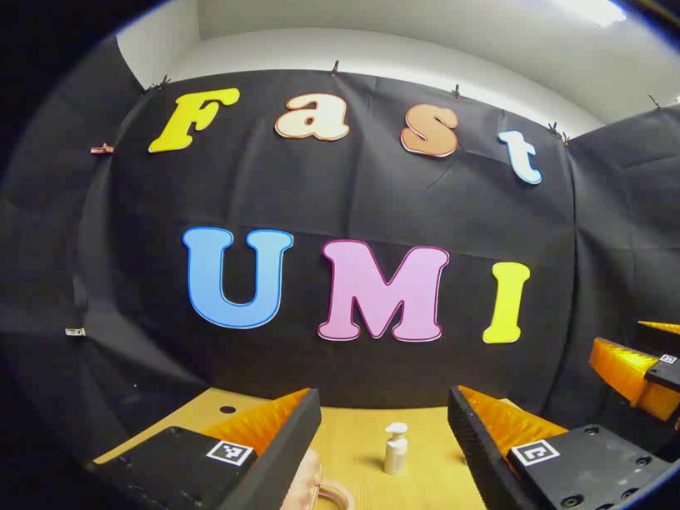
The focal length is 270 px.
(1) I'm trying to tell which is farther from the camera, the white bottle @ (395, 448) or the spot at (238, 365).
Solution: the spot at (238, 365)
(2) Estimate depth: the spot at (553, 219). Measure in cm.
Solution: approximately 72.9 centimetres
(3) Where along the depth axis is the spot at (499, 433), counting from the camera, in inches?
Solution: approximately 2.8 inches
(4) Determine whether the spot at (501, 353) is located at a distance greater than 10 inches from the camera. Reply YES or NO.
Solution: YES
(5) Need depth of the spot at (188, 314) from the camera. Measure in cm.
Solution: approximately 73.8 centimetres
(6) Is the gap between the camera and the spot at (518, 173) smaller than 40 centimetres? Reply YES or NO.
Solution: NO
